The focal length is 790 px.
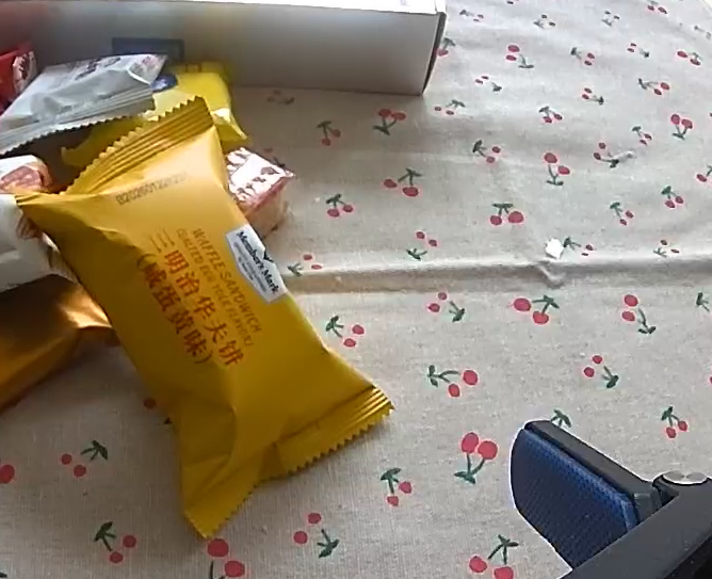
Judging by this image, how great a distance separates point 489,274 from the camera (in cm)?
30.0

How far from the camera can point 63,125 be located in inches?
10.23

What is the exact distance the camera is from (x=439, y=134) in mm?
340

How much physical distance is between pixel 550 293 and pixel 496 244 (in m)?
0.030

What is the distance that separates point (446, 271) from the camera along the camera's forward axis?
0.297 metres

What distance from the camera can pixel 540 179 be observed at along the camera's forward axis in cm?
33.6

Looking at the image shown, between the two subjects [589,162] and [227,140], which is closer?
[227,140]

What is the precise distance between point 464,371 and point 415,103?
13.7 cm

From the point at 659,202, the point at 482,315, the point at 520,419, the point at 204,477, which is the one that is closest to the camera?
the point at 204,477

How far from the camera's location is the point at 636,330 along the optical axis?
29.3cm

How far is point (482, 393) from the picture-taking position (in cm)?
26.9

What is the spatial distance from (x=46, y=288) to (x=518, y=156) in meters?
0.205

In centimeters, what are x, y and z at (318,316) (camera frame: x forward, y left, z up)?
(27.8, 1.3, -0.9)

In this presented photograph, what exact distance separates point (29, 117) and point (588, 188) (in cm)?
23.2

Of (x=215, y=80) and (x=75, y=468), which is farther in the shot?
(x=215, y=80)

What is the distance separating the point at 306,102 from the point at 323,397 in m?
0.155

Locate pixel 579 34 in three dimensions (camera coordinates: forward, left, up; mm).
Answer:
(407, -125, 136)

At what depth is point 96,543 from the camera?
21.9 cm

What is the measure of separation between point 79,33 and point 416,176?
15.7 centimetres

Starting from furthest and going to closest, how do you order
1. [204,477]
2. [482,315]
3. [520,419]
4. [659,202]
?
[659,202]
[482,315]
[520,419]
[204,477]

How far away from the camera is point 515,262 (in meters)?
0.303

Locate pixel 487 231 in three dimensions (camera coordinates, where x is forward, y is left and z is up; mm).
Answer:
(313, -53, 22)

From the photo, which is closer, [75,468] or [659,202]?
[75,468]
